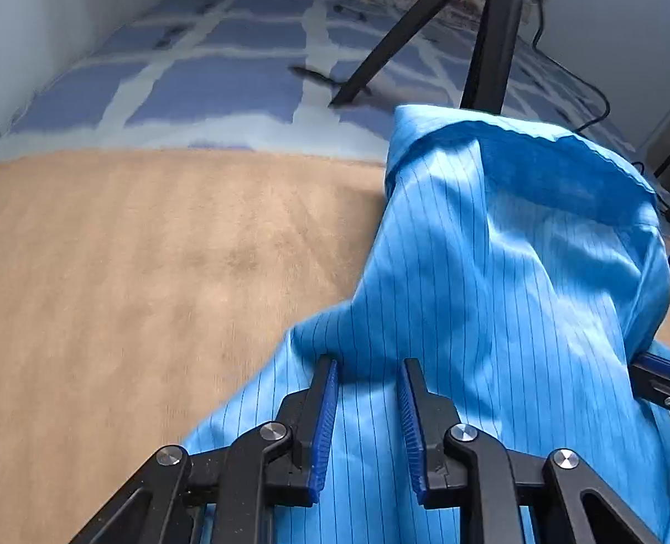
**Camera-to-tan plush blanket at (x=116, y=291) range? Measure in cm. Answer in JSON.**
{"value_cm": 10.6}

**What's the camera depth reading for the surface at (x=268, y=437)? Measure in cm. Answer in JSON.**
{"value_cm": 7.3}

**Looking at this photo, is the surface at (x=361, y=234) or the surface at (x=393, y=41) farther from where the picture was taken? Answer in JSON.**
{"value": "surface at (x=393, y=41)"}

